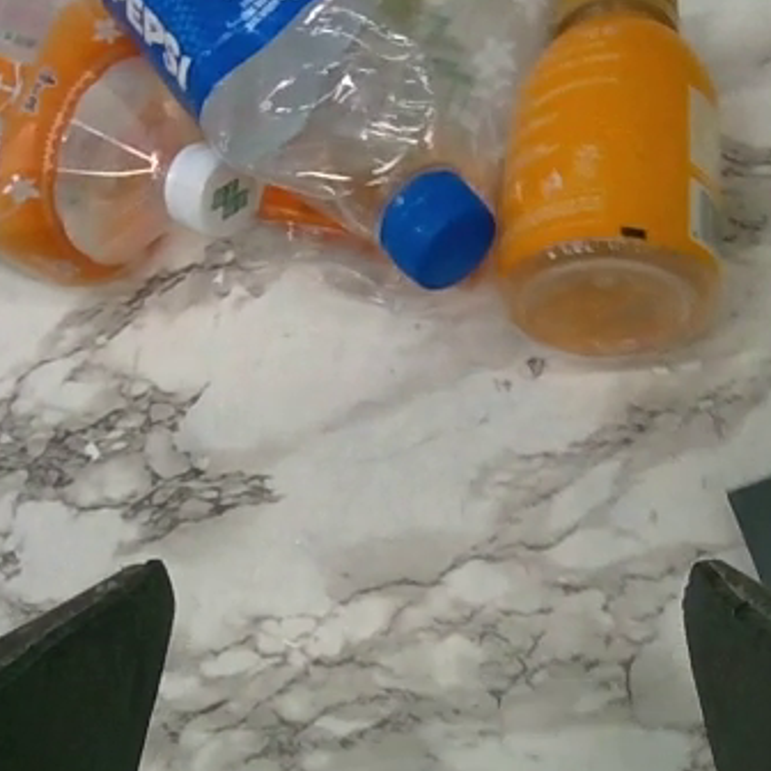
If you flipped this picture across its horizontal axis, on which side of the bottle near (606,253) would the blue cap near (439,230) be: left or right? left
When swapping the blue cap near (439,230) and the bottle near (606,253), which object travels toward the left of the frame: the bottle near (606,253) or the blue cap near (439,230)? the bottle
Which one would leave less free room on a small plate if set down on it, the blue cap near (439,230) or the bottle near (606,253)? the bottle
